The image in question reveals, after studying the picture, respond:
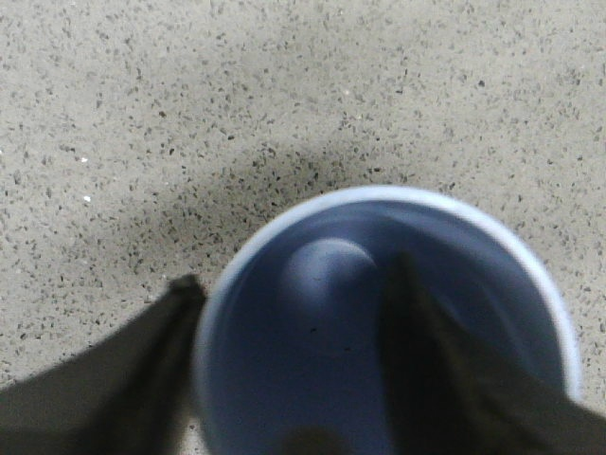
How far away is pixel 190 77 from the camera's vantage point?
0.663 ft

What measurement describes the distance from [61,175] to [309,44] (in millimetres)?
120

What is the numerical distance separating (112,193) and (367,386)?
12.9cm

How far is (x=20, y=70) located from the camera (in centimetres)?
19.9

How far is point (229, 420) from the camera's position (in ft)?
0.38

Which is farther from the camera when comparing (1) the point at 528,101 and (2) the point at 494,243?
(1) the point at 528,101

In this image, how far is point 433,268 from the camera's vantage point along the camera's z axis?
0.14 metres

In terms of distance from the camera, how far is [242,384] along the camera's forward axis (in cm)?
12.9

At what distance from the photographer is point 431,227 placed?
13.6cm

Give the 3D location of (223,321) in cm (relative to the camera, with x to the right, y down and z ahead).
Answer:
(-2.1, 3.0, 12.2)

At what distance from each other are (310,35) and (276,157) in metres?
0.06

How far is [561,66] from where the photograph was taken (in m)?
0.21

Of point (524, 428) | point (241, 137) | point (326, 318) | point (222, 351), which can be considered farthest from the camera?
point (241, 137)

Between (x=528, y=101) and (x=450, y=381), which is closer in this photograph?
(x=450, y=381)

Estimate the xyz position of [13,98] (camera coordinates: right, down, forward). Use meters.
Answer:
(-0.123, -0.046, 0.198)

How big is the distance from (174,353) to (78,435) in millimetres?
34

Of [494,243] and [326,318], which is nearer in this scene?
[494,243]

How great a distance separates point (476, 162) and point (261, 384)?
13.3cm

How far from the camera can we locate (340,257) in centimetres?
17.8

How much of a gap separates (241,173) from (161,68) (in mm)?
57

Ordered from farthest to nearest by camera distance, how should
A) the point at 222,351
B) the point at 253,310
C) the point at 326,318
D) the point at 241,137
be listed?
the point at 241,137 > the point at 326,318 > the point at 253,310 > the point at 222,351

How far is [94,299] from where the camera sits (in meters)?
0.20

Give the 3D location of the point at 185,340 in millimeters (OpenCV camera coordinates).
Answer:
(-26, 29, 102)
